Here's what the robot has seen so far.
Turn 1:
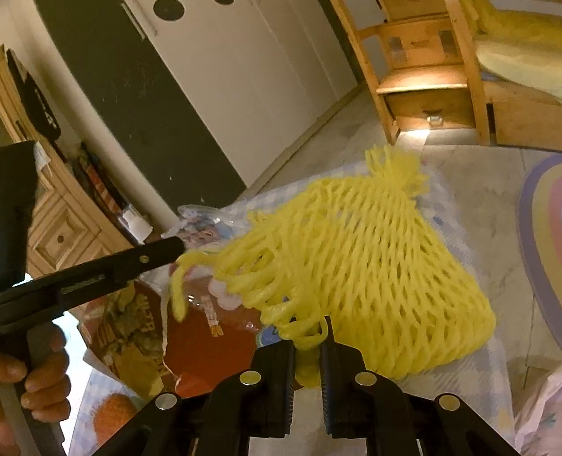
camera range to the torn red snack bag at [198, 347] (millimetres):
151
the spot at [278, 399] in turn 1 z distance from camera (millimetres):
68
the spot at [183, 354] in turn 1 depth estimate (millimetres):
145
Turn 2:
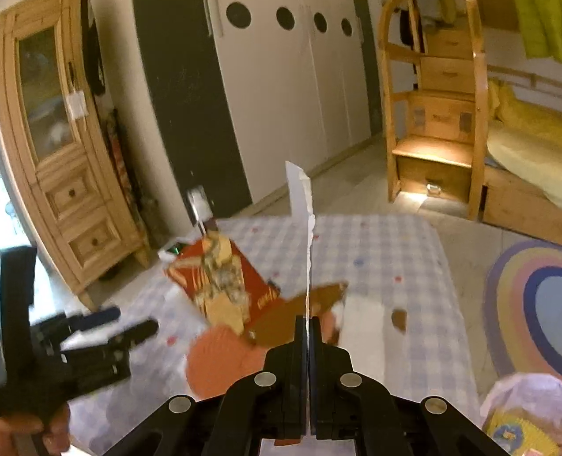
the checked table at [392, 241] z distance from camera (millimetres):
377
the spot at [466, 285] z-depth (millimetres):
763
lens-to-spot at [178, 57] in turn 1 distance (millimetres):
1010
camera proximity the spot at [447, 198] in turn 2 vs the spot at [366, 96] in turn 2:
spot at [447, 198] in turn 2
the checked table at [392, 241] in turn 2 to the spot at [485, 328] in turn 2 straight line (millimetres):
560
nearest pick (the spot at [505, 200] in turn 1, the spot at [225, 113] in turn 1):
spot at [505, 200] in turn 1
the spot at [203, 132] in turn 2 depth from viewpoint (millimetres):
1160
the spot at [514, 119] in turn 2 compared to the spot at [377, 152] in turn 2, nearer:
spot at [514, 119] in turn 2
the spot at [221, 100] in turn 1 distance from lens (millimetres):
1219
